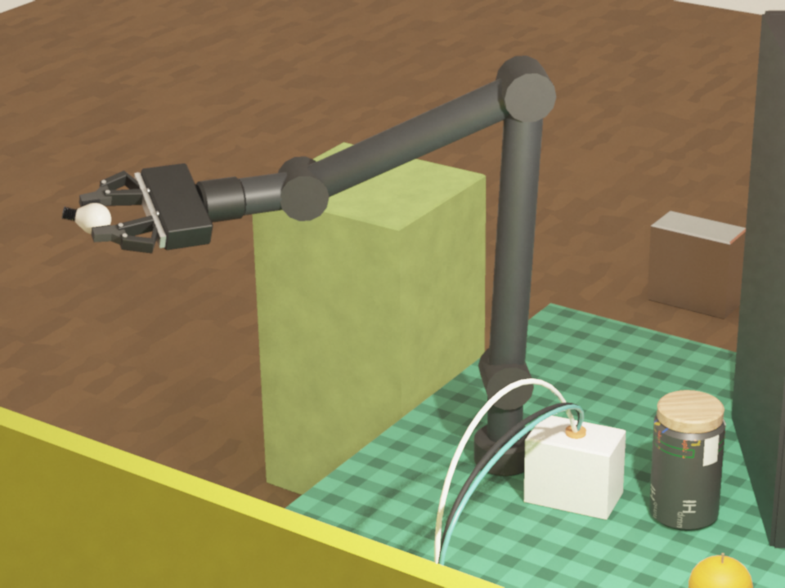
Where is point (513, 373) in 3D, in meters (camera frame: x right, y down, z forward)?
(0.130, 0.085, 1.948)

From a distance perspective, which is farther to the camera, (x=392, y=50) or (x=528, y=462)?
(x=392, y=50)

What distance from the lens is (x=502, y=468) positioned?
78.44 inches

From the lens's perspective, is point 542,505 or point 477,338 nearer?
point 542,505

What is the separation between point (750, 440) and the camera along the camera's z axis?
6.505 ft

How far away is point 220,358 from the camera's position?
14.083 ft

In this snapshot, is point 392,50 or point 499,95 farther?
point 392,50

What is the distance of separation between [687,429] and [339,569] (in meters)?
0.685

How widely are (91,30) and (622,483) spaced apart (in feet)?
16.256

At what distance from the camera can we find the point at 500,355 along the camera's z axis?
1950 millimetres

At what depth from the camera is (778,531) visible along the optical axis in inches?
73.16

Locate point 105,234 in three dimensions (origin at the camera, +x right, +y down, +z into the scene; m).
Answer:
(-0.287, -0.059, 1.827)

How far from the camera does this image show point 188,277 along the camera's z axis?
469.6 cm

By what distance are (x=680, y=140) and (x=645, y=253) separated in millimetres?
844

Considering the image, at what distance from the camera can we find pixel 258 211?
6.249 feet

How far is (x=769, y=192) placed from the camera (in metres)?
1.863

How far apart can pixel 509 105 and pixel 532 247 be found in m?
0.169

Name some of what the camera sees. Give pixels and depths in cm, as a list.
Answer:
- jar (687, 460): 185.5 cm
